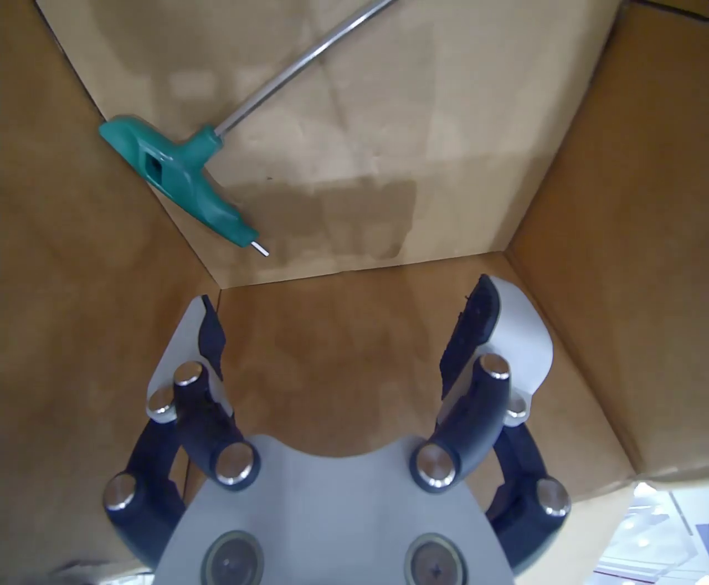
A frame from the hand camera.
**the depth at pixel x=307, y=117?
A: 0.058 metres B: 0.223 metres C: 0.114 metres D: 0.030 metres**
C

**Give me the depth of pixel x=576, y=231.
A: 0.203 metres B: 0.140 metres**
B

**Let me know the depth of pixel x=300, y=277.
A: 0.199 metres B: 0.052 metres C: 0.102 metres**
A

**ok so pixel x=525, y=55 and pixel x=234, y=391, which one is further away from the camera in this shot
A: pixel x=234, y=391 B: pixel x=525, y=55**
A

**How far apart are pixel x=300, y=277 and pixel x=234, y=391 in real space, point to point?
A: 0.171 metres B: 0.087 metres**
B

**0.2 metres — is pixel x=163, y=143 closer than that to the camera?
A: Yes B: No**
A

